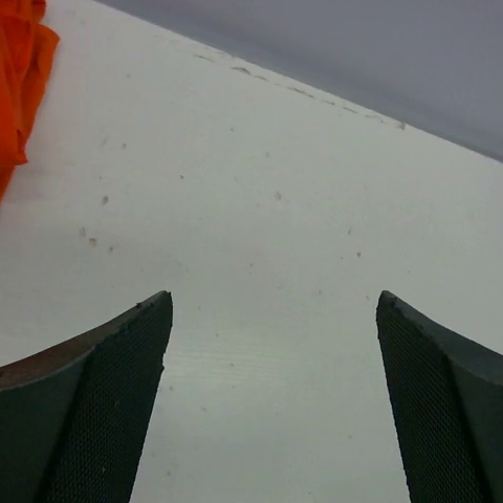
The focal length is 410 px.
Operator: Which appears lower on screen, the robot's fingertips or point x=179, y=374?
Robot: Point x=179, y=374
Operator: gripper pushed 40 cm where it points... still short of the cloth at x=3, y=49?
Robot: No
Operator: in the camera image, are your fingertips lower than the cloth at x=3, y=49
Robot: Yes
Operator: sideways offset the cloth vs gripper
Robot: 19.3 cm to the left
